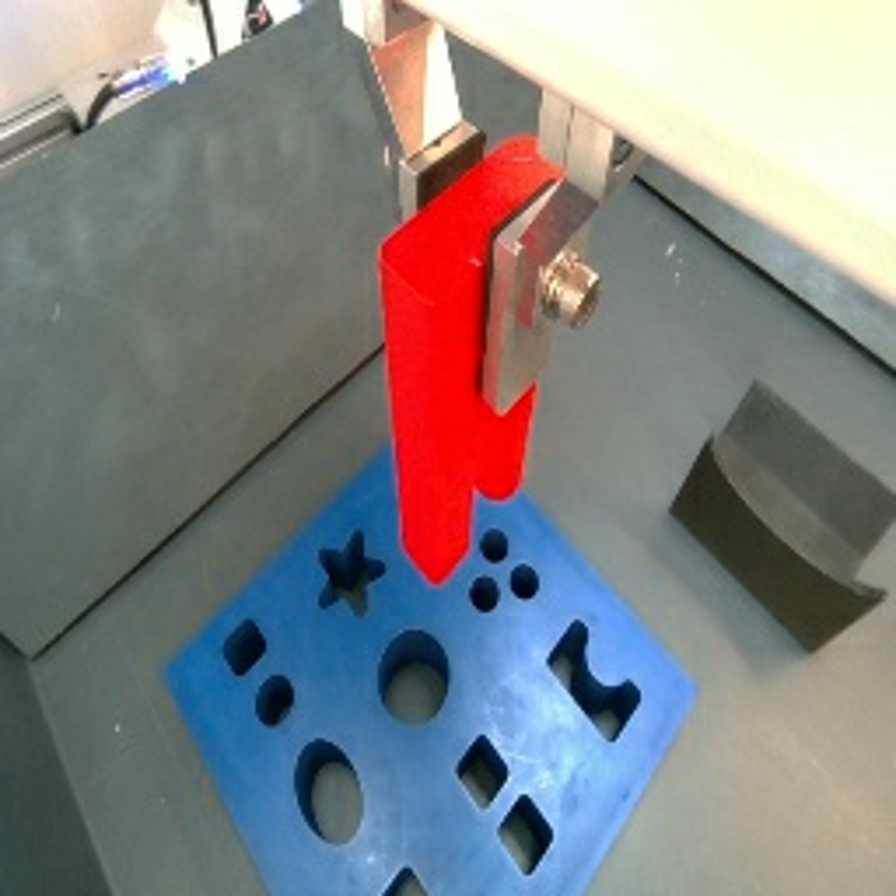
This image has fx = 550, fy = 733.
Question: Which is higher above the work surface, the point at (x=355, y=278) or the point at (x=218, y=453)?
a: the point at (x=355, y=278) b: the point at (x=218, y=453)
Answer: a: the point at (x=355, y=278)

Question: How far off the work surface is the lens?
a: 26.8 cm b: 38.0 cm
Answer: b: 38.0 cm

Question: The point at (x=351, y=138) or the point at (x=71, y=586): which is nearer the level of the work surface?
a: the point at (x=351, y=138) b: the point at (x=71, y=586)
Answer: b: the point at (x=71, y=586)

